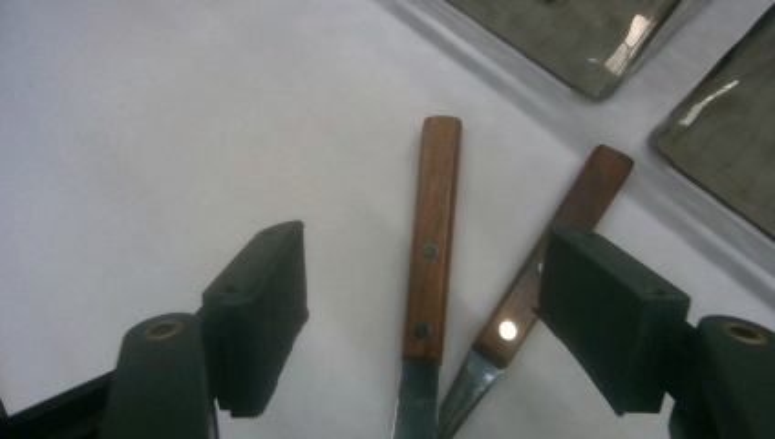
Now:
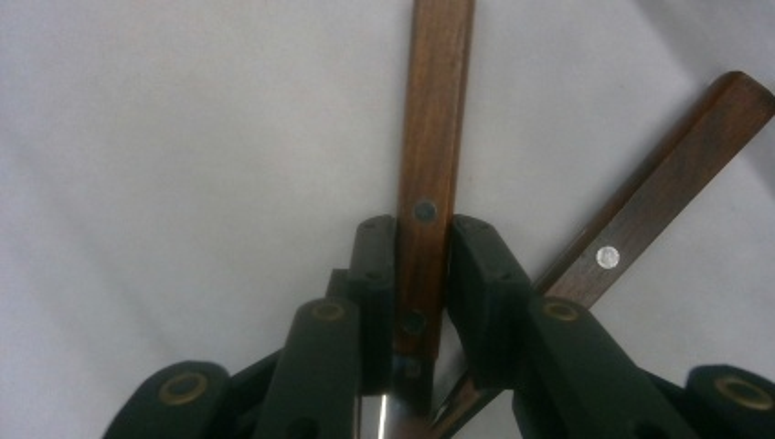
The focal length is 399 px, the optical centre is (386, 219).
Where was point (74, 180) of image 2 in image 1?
[153, 259]
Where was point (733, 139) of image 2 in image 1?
[611, 183]
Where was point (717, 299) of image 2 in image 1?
hidden
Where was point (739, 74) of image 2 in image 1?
[603, 145]
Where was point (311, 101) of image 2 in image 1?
[324, 192]
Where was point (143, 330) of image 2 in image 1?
hidden
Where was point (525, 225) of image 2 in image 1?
[485, 260]
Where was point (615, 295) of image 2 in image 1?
hidden
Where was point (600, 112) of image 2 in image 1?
[522, 180]
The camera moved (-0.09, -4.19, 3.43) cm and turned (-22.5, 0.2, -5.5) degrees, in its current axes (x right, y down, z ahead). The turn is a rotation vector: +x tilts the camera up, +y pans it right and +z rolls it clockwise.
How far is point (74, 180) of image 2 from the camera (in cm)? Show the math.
In image 1: (153, 259)
Lens distortion: small
Corrected for the turn = (153, 259) rotated by (22.5, -0.2, 5.5) degrees = (144, 74)
Disparity in y = 74 - 180 = -106 px
Pixels from centre = 74 - 219 = -145 px
Depth = (focal length * move down - pixels from centre * move ahead) / disparity = (399 * (-4.19) - (-145) * 3.43) / (-106) = (-1671.81 - (-497.35)) / (-106) = -1174.46 / (-106) = 11.1 cm
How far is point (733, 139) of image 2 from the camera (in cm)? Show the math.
In image 1: (611, 183)
Lens distortion: small
Corrected for the turn = (611, 183) rotated by (22.5, -0.2, 5.5) degrees = (645, 36)
Disparity in y = 36 - 139 = -103 px
Pixels from centre = 36 - 219 = -183 px
Depth = (focal length * move down - pixels from centre * move ahead) / disparity = (399 * (-4.19) - (-183) * 3.43) / (-103) = (-1671.81 - (-627.69)) / (-103) = -1044.12 / (-103) = 10.1 cm
